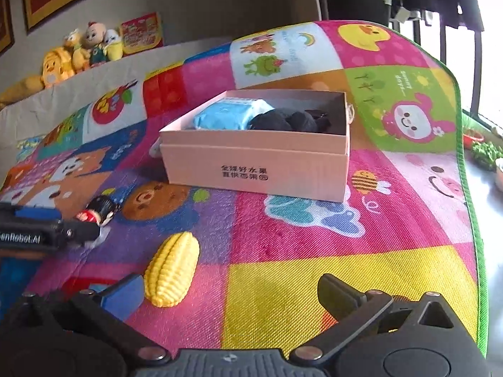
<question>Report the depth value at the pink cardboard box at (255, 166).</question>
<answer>roughly 10.1 inches</answer>
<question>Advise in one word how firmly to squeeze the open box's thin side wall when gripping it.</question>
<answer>Gently</answer>
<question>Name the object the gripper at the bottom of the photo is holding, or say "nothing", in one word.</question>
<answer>Nothing</answer>
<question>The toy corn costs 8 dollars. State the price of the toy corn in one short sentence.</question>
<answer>The toy corn costs 8 dollars.</answer>
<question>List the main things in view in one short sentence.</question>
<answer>There is a yellow toy corn, a pink box holding a light blue packet and a black item, a colourful mat, some plush toys and a black gripper.</answer>
